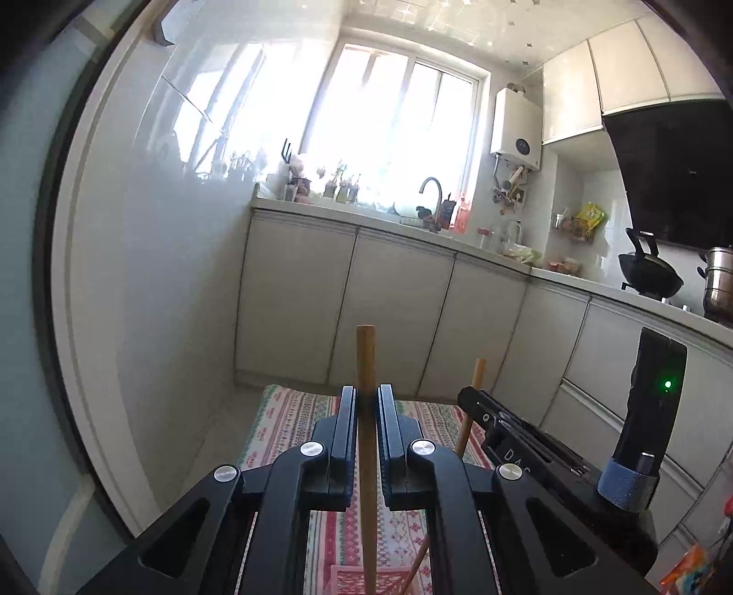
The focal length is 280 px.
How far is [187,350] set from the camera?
604 millimetres

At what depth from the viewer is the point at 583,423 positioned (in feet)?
2.358

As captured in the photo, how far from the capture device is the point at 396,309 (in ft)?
3.632

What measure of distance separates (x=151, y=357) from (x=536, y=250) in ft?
5.971

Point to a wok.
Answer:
(648, 275)

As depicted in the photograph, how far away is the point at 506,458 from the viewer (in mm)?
108

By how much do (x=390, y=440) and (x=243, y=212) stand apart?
0.966m

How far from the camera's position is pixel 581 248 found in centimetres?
133.3

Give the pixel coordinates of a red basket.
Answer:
(394, 579)

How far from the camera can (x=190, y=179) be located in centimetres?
44.2

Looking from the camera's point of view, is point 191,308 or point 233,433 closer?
point 191,308

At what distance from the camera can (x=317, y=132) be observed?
4.738 ft

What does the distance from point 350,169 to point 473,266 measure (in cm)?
95.6

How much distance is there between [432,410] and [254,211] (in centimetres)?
89.5

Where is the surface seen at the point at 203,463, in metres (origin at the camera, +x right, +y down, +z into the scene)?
(-0.493, 0.424, 0.662)

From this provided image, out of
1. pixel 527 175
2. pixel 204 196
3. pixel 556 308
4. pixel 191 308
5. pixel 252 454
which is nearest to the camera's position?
pixel 252 454

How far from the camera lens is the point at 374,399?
118 mm

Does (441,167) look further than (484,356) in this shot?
Yes

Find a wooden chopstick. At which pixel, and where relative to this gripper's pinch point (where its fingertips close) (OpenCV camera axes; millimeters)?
[365,357], offset (-1, -20, -13)

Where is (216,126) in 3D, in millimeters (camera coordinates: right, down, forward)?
(-341, -439, 451)
